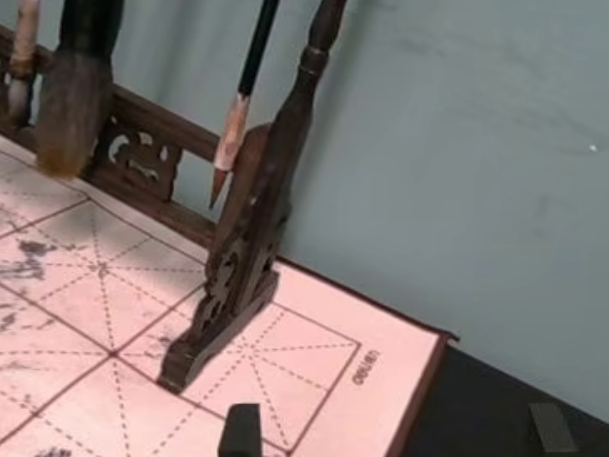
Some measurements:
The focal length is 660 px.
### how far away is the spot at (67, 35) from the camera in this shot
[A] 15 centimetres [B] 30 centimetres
[B]

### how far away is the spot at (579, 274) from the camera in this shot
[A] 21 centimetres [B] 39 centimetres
[B]

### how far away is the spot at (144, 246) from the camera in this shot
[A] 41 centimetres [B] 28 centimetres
[A]

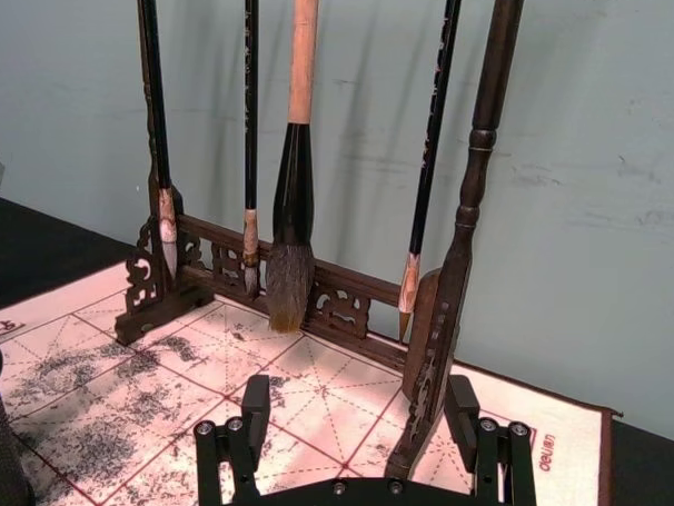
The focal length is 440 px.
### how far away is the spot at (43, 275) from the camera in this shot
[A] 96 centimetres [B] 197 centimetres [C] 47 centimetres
[C]

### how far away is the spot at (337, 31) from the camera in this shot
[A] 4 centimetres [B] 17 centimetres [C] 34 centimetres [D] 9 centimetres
[C]

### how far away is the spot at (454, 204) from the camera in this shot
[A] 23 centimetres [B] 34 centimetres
[B]

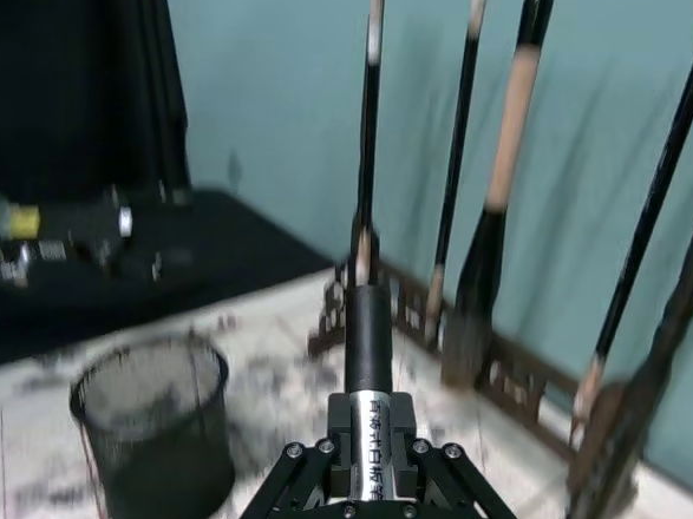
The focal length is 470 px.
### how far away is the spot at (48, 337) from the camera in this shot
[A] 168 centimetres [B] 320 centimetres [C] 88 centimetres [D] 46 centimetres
[D]

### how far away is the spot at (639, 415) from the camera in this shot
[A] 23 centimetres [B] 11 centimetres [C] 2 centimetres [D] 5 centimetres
[A]

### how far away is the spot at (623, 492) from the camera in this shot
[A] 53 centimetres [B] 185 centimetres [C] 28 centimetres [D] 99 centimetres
[C]

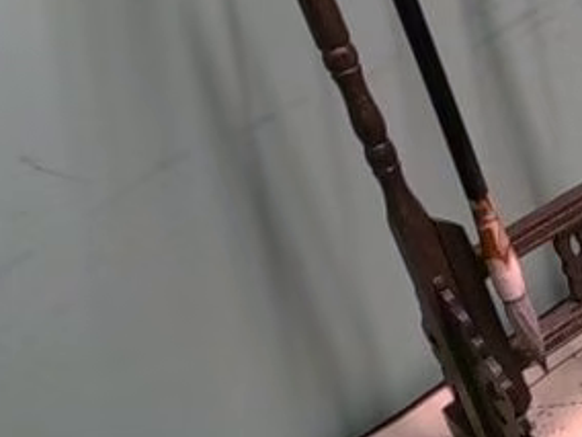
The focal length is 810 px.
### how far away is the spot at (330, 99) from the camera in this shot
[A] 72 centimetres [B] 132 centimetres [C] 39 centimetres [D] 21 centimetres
[C]

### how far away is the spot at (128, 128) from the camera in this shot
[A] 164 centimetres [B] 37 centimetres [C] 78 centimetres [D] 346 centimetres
[B]

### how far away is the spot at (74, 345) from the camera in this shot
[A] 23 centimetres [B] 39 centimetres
[B]

